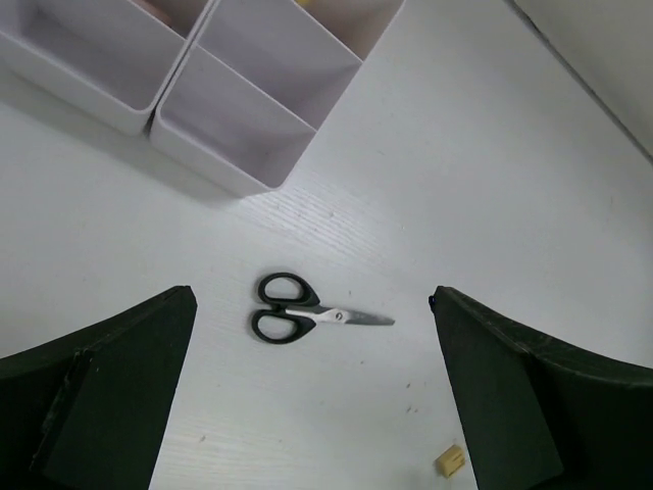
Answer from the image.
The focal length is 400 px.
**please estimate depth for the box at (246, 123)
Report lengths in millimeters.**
Around 300 mm

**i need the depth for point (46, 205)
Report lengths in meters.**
Around 0.275 m

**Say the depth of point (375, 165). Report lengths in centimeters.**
Around 41.1 cm

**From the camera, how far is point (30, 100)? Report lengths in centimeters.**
Around 27.0 cm

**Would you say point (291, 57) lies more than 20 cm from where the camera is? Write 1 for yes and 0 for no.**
1

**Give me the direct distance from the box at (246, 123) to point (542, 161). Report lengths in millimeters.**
Around 434 mm

